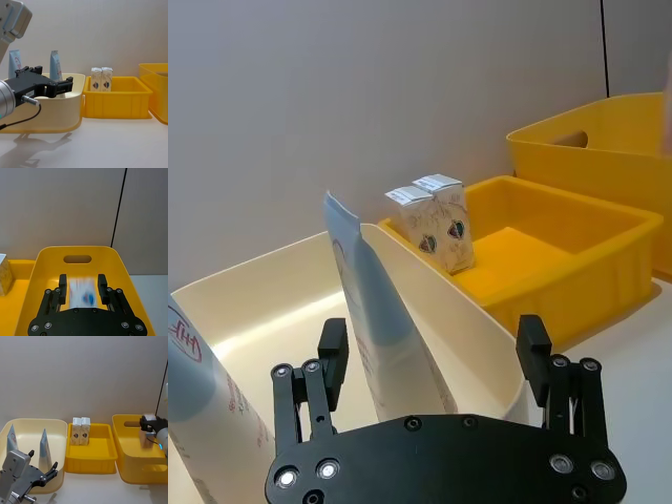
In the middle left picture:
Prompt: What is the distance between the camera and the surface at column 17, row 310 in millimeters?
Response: approx. 334 mm

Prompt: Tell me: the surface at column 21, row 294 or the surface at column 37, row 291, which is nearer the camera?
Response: the surface at column 37, row 291

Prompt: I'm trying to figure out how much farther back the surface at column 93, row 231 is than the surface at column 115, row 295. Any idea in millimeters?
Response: approx. 216 mm

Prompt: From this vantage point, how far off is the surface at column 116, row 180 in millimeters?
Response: approx. 292 mm

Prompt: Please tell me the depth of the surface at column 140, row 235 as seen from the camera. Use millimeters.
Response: approx. 376 mm

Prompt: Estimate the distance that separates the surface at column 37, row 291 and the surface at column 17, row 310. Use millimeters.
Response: approx. 85 mm

